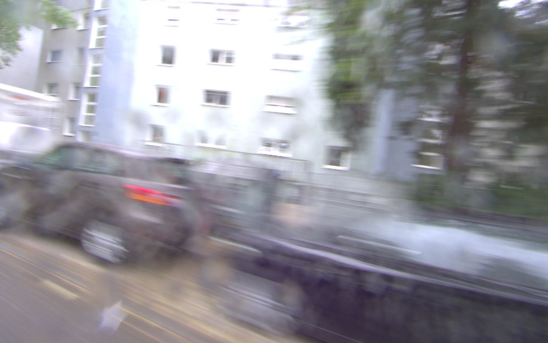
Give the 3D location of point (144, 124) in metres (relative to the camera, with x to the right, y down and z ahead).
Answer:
(-9.20, -3.21, 23.16)

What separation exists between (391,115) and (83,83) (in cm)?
2164

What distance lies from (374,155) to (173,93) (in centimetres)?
1419

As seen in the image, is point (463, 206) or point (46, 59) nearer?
point (463, 206)

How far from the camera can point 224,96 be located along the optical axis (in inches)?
890

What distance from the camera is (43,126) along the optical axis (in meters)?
8.77

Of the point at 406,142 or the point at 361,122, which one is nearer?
the point at 361,122

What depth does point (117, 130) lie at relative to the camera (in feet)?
74.2

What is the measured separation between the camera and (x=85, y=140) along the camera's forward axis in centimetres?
2430

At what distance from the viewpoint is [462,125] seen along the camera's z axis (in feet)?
39.3

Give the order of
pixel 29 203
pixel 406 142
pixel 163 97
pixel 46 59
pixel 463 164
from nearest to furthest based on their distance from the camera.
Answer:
1. pixel 29 203
2. pixel 463 164
3. pixel 406 142
4. pixel 163 97
5. pixel 46 59

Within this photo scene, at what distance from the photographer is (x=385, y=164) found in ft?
65.1

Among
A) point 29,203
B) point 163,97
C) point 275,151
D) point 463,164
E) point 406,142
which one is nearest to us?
point 29,203

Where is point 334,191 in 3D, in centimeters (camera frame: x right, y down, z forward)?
(103, 33, 569)

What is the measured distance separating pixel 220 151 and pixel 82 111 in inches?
503

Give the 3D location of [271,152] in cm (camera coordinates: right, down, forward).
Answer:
(-17, -123, 2225)

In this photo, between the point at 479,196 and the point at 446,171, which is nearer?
the point at 479,196

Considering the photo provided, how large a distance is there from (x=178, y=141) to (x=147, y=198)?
19.4m

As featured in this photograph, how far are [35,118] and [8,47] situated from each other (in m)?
12.9

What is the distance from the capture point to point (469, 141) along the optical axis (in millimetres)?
11979

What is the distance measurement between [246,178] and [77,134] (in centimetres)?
2245

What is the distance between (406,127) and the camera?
17.4 meters

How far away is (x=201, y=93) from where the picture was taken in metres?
22.7
